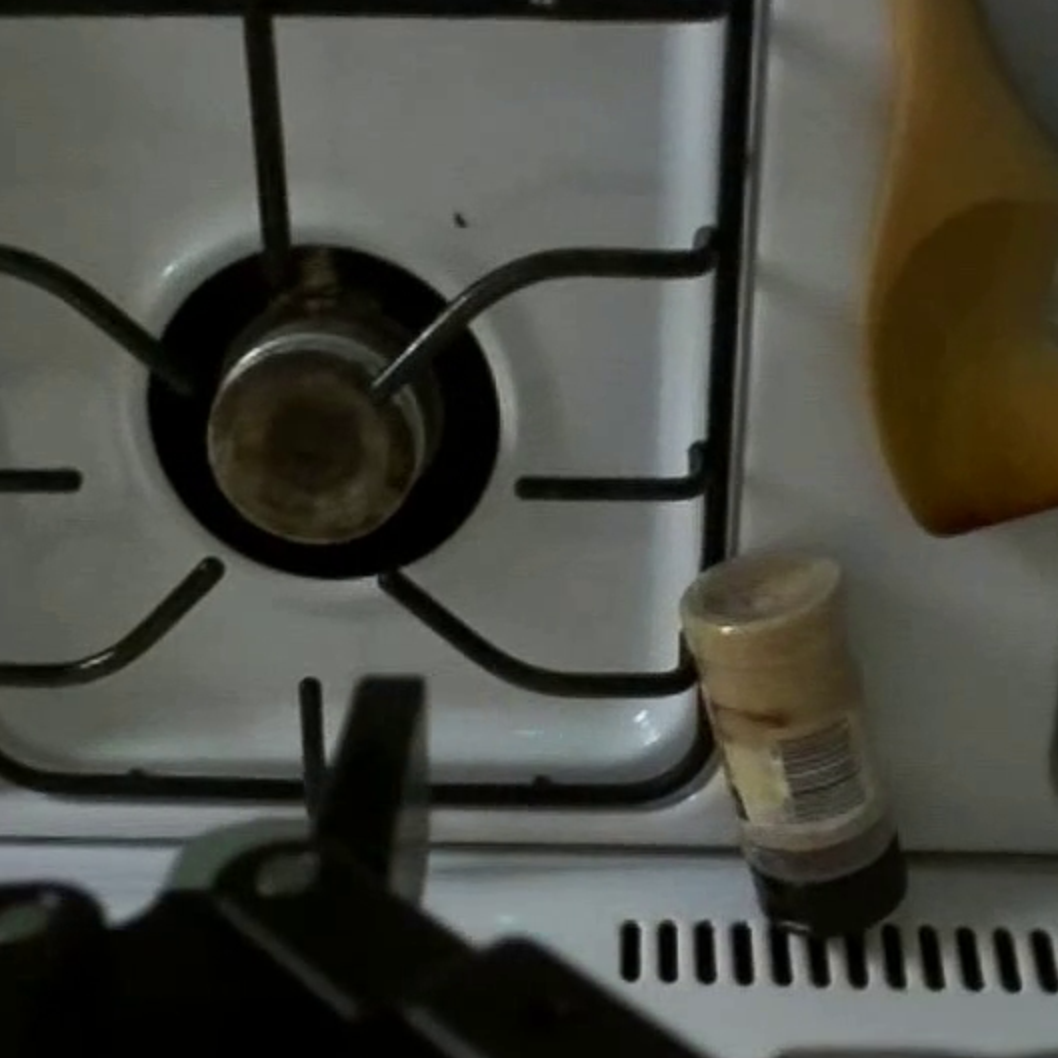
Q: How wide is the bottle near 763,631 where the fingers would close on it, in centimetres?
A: Something like 3.8 cm.
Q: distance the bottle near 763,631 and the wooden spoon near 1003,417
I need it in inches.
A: I get 3.3 in.
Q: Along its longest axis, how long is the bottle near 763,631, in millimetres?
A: My estimate is 109 mm.
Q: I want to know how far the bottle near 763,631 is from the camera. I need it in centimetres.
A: 37.0 cm, roughly.
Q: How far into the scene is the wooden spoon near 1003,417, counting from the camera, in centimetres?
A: 37.8 cm from the camera.
